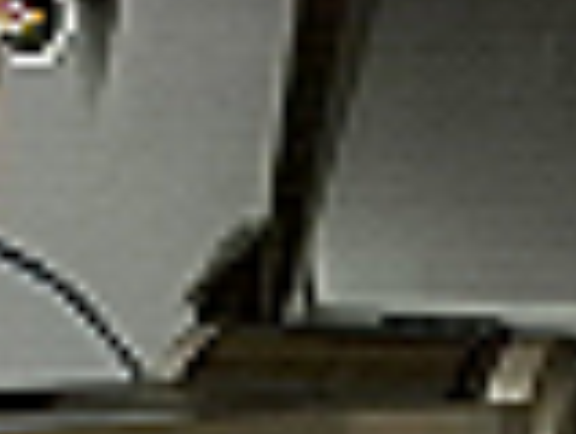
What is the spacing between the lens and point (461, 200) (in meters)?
0.488

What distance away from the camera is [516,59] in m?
0.491

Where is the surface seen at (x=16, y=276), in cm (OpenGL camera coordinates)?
(-14.9, -3.6, -60.2)

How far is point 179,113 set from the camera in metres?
0.569

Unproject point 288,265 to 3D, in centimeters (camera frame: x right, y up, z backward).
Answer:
(0.1, -2.6, -52.3)

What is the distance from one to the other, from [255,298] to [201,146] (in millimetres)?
93

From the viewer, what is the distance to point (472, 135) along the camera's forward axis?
1.621ft

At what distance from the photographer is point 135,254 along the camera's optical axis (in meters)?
0.559

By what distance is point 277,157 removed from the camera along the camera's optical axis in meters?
0.528

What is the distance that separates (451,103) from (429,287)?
0.097m

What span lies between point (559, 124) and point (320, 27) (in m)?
0.150

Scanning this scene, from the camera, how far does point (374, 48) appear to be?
0.543 meters

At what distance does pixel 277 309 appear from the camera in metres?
0.514

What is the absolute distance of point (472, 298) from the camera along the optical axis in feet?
1.536

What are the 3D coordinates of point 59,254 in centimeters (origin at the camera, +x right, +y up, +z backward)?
(-12.3, -2.3, -58.9)
